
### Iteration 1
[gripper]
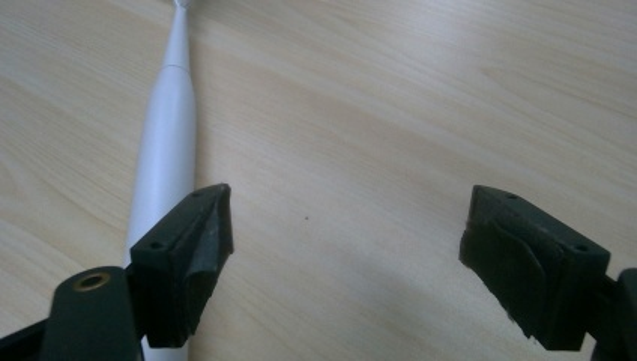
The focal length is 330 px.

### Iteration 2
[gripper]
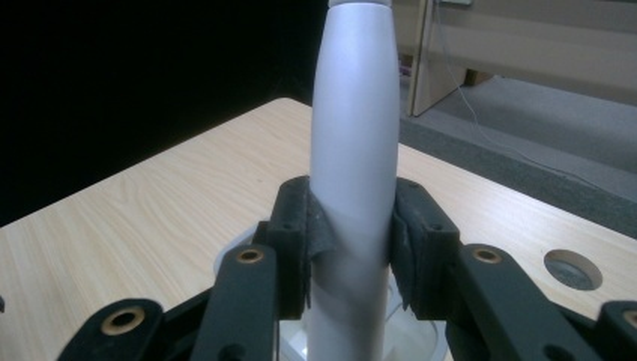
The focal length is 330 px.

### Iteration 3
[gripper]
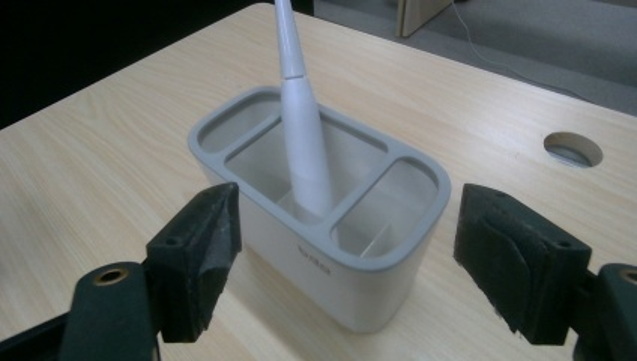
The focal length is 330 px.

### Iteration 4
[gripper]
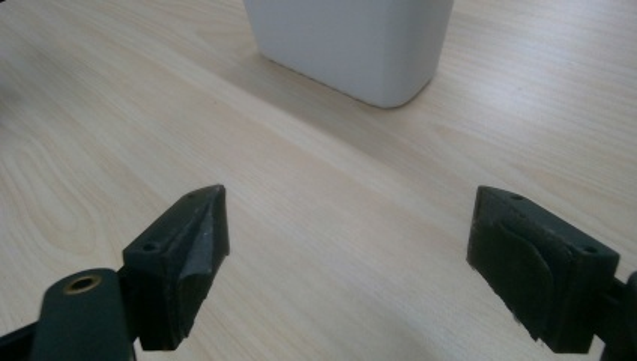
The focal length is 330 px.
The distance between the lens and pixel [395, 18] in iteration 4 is 6.6 in.
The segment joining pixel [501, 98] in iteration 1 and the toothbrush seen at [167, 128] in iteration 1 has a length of 7.2 in.
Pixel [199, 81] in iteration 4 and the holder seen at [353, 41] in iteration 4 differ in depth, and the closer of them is the holder seen at [353, 41] in iteration 4.
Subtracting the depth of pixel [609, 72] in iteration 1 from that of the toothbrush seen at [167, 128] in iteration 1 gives -1.7 in.
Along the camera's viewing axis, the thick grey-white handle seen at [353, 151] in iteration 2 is 3.3 in out.
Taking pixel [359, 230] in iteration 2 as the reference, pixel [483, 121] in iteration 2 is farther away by 70.9 in.
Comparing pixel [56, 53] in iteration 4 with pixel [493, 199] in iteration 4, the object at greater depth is pixel [56, 53] in iteration 4.
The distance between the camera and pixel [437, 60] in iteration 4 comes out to 9.0 in.
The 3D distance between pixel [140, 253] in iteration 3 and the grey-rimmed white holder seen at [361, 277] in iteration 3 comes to 8.6 in.
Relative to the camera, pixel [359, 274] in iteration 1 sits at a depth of 5.8 in.
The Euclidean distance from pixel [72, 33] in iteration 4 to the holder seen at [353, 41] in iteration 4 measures 12.2 in.
